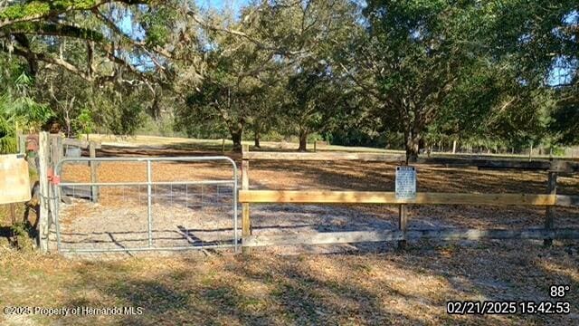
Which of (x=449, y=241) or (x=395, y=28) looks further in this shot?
(x=395, y=28)

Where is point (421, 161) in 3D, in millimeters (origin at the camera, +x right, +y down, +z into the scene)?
(1700, -18, 5891)

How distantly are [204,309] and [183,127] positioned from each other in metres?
37.3

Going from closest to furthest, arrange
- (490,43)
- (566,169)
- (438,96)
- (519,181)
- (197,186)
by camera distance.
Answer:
(566,169) → (490,43) → (197,186) → (519,181) → (438,96)

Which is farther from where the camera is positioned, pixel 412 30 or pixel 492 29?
pixel 412 30

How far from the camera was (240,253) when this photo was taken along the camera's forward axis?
5566 millimetres

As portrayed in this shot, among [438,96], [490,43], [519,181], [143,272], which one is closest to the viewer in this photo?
[143,272]

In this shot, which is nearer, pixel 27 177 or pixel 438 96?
pixel 27 177

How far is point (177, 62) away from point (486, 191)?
424 inches

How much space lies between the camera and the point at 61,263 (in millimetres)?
4965

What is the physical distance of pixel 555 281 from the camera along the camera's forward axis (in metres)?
4.82

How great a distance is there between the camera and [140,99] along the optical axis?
22781 millimetres

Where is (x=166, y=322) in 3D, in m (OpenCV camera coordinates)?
(-0.97, 1.26, 3.60)

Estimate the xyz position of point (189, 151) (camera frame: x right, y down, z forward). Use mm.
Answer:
(-6600, -747, 30109)

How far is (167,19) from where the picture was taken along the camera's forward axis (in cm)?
1363

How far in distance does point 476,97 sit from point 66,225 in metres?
10.2

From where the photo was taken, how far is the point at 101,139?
154ft

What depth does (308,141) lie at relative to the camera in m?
57.0

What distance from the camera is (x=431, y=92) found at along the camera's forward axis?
1805cm

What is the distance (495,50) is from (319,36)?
1045 cm

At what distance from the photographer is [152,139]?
59.0m

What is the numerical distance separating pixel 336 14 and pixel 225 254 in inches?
564

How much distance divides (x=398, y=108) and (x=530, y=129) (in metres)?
6.07
